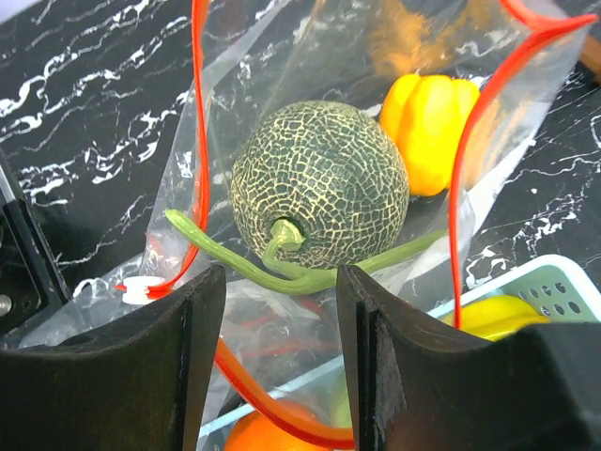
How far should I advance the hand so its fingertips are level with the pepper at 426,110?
Approximately 13.5 centimetres.
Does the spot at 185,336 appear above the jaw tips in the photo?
No.
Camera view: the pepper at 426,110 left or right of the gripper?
Going by the photo, right.
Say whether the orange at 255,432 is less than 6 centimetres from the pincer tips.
No
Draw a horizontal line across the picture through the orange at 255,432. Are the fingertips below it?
No.
